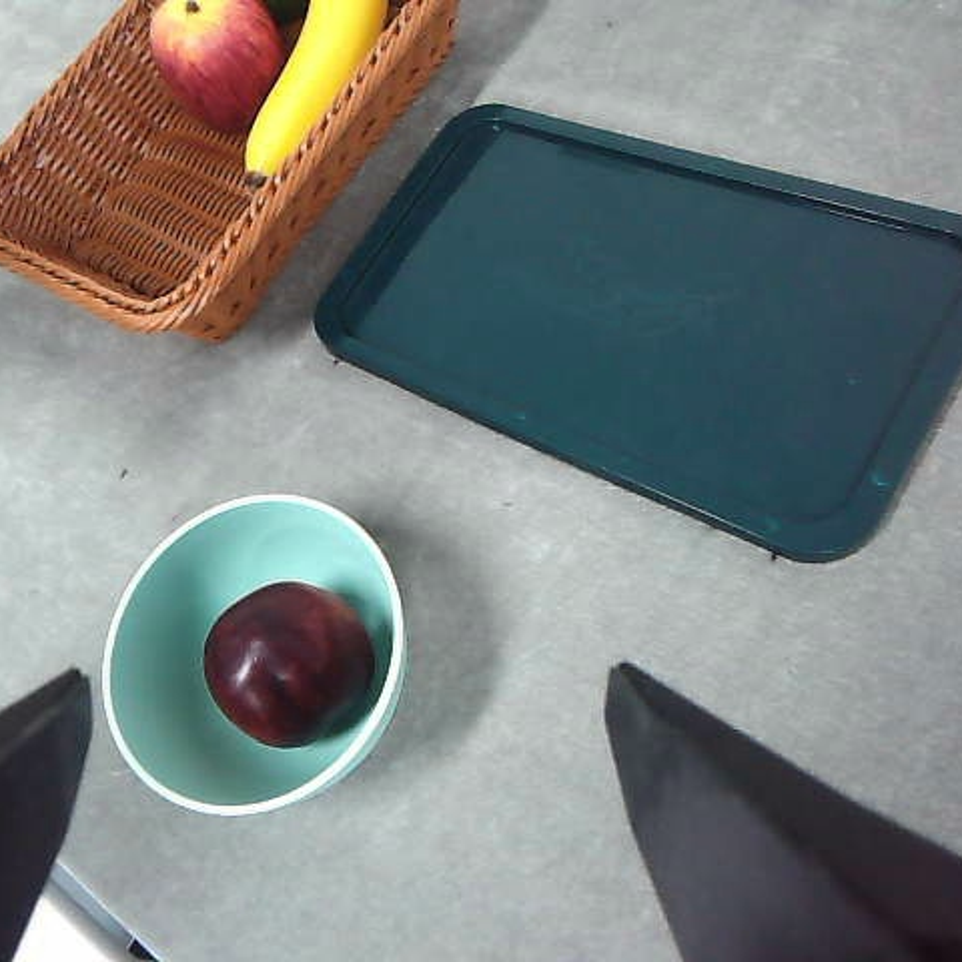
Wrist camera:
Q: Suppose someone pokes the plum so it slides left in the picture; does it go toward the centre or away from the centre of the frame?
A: Away from the centre
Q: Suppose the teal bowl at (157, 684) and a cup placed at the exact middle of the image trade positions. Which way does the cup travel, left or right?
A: Left
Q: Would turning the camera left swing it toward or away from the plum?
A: Toward
